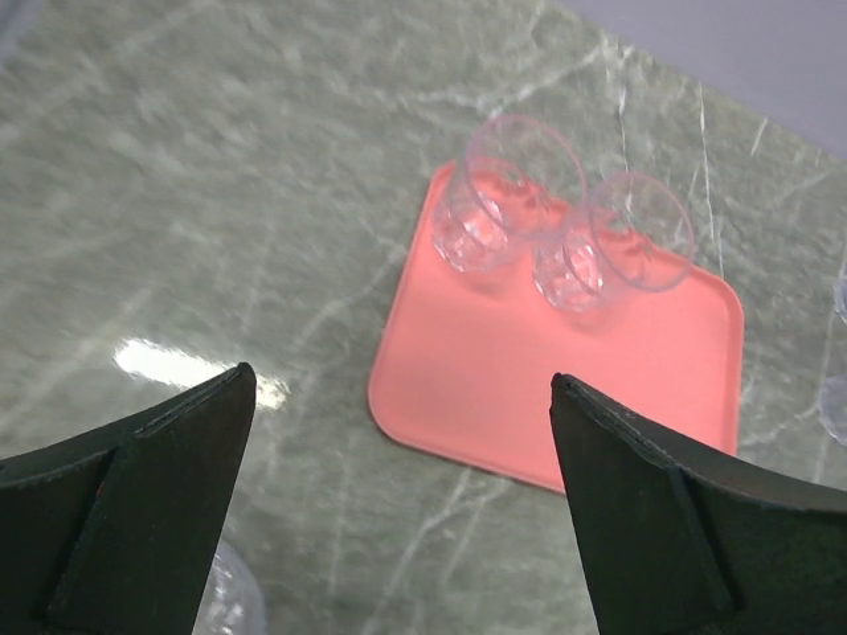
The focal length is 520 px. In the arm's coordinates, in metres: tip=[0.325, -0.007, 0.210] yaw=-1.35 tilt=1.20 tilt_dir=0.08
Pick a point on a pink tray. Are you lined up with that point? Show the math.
Pink tray: pixel (474, 347)
Where the gripper would land if lowered straight down: (306, 433)
Error right in the image ≈ 0.115 m
Error up in the image ≈ 0.066 m
Image right, in the arm's axes = (cos(yaw), sin(yaw)) = (cos(-1.35), sin(-1.35)) = (0.219, -0.976)
Image up, in the arm's axes = (-sin(yaw), cos(yaw)) = (0.976, 0.219)
Move = error right * image right + error up * image up = 0.115 * (0.219, -0.976) + 0.066 * (0.976, 0.219) = (0.090, -0.098) m
Target = tip + move = (0.325, -0.007) + (0.090, -0.098) = (0.415, -0.105) m
Distance to move = sqrt(0.090^2 + (-0.098)^2) = 0.133 m
Lined up (within 0.02 m)? 0.133 >= 0.02, so no
